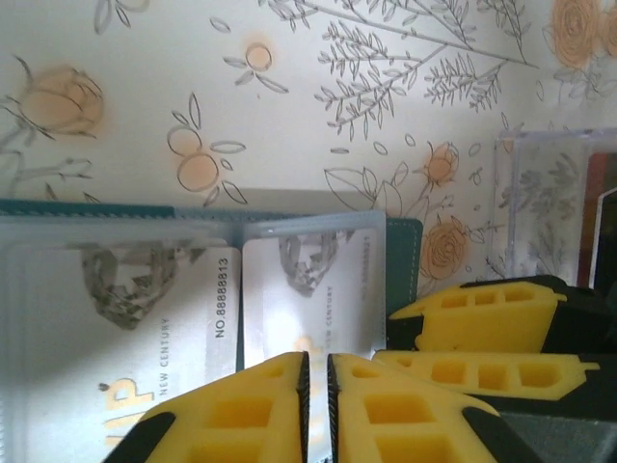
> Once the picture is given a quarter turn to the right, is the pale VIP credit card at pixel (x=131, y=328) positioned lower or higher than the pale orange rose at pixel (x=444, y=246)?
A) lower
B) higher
B
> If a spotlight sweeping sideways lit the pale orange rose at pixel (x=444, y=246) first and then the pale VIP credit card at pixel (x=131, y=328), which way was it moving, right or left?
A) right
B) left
B
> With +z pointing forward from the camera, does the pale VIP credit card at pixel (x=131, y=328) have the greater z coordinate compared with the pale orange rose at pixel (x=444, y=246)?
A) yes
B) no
B
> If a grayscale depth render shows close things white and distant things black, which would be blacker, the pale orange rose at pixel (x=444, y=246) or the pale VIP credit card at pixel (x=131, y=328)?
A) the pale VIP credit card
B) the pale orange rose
B
